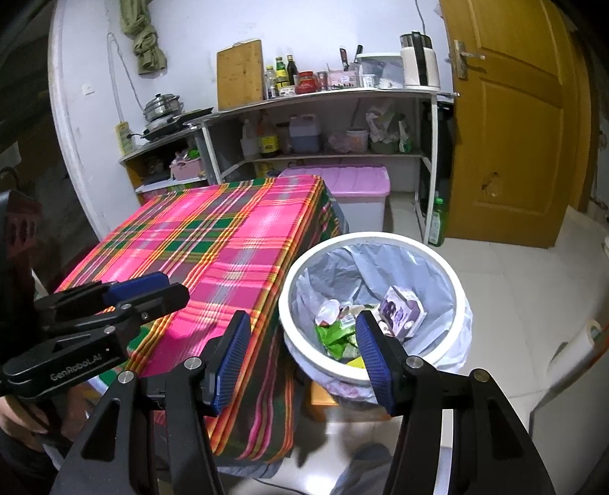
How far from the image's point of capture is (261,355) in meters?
0.239

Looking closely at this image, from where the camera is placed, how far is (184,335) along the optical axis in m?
0.234

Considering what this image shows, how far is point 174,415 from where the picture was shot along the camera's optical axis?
4.8 cm

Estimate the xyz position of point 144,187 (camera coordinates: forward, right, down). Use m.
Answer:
(1.304, -1.070, -0.415)

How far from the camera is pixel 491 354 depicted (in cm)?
56.9

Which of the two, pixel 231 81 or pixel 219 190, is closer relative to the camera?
pixel 219 190

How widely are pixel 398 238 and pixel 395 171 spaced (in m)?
1.113

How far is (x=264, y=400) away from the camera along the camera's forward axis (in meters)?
0.236

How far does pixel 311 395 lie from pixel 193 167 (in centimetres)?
114.6

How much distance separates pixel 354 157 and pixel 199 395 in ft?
4.317

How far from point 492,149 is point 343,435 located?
1.236 m

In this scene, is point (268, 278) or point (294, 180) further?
point (294, 180)

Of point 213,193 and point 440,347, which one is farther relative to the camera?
point 213,193

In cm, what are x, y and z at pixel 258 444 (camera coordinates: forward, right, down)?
(19.1, -5.0, 21.5)

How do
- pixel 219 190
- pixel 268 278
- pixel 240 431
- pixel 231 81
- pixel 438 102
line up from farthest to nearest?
pixel 231 81
pixel 438 102
pixel 219 190
pixel 268 278
pixel 240 431

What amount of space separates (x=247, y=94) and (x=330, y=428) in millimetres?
1582

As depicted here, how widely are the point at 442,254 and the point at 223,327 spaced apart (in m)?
1.079

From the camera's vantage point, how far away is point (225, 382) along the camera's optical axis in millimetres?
73

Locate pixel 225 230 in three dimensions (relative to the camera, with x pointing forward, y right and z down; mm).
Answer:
(418, -143, -32)

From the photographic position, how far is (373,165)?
1.150m

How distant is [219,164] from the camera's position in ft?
3.746

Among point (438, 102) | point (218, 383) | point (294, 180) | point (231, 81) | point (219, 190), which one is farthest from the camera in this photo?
point (231, 81)

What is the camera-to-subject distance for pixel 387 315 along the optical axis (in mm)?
349
